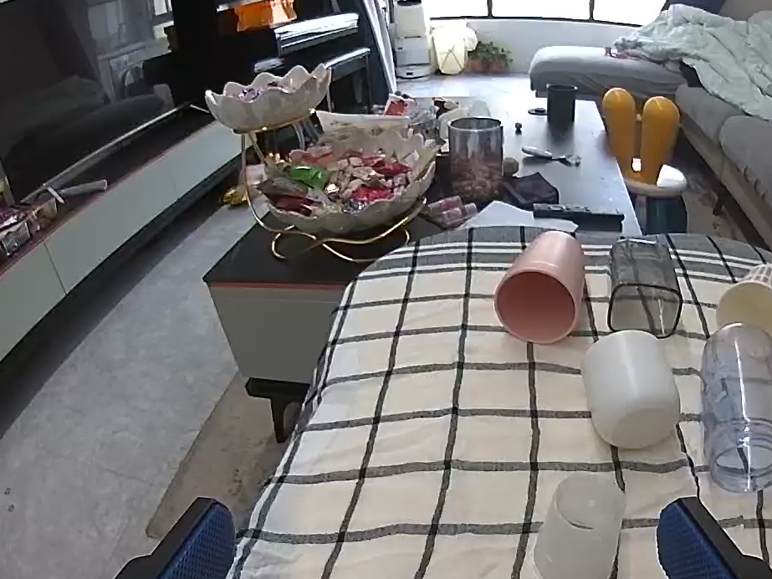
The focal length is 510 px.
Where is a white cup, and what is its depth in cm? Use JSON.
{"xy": [628, 389], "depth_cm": 33.6}
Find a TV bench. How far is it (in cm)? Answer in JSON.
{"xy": [33, 257], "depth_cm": 108.0}
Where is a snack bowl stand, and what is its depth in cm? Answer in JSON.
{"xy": [342, 180], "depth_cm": 77.3}
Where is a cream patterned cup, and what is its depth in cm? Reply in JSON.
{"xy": [757, 303], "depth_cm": 40.2}
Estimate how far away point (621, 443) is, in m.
0.349
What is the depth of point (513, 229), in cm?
62.3
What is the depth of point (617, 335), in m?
0.360
